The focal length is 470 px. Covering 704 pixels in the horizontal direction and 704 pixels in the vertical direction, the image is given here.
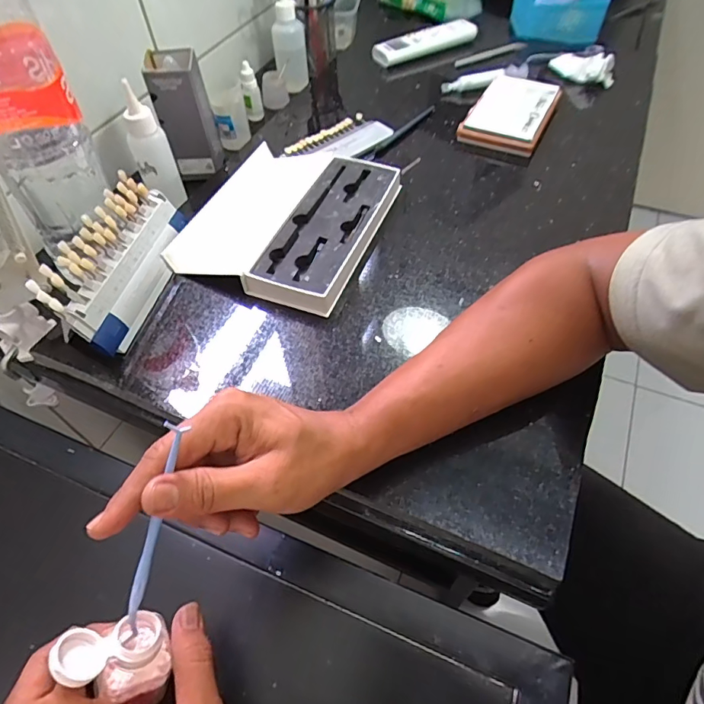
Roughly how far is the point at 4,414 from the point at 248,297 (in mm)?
269

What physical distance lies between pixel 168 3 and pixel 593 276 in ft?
2.488

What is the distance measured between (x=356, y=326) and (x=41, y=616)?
342 mm

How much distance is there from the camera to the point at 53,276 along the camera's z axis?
0.377 meters

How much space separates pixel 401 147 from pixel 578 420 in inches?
15.78

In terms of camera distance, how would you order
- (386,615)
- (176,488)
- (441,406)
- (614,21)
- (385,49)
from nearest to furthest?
(176,488), (441,406), (386,615), (385,49), (614,21)

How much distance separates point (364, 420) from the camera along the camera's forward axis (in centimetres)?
31.3

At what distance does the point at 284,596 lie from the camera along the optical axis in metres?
0.370

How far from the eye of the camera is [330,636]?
0.352 metres

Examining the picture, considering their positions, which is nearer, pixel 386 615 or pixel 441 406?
pixel 441 406

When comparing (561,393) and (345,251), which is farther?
(345,251)

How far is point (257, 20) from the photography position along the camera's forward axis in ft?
2.387

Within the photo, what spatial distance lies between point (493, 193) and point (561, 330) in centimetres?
25.4

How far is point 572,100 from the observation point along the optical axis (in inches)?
25.41

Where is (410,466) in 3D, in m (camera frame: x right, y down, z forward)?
(0.043, 0.085, 0.350)

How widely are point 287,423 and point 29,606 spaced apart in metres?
0.283

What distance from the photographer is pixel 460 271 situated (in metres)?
0.465

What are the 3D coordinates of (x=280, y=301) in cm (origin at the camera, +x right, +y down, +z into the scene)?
(-6.8, -4.8, 44.7)

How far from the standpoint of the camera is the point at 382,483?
345mm

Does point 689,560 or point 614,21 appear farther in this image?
point 614,21

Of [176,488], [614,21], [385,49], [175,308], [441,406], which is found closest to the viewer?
[176,488]

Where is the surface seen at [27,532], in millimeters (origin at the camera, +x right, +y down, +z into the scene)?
(-278, 154, 406)

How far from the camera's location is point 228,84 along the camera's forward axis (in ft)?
1.926
